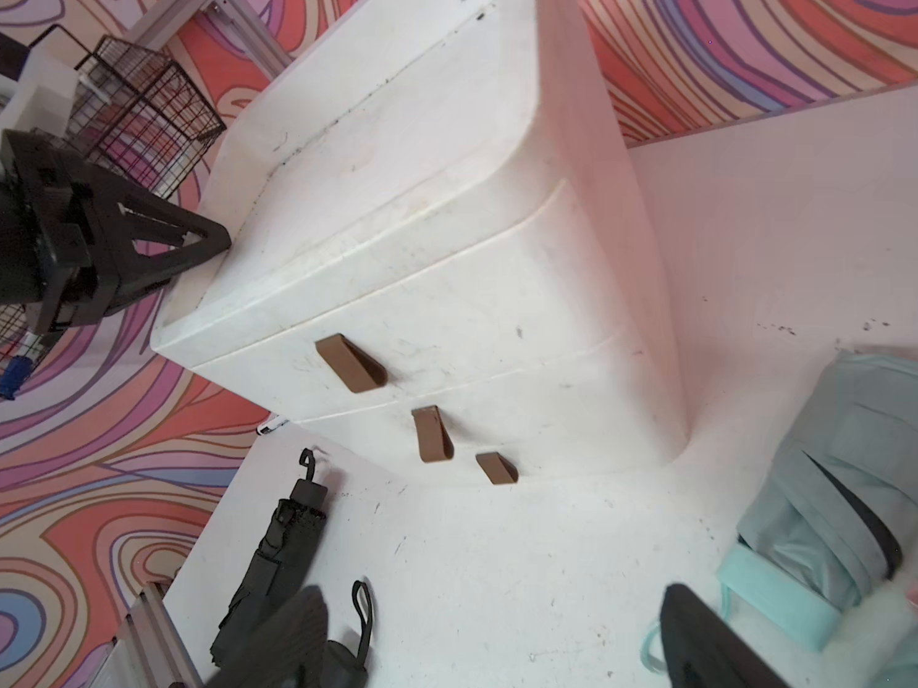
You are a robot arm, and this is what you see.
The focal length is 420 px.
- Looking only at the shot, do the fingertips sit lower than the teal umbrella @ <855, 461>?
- Yes.
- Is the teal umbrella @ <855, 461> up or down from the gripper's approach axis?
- Down.
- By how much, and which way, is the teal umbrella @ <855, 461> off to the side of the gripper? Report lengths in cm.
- Right by 19.1 centimetres.
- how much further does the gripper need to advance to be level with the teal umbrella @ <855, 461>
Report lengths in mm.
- 117 millimetres.
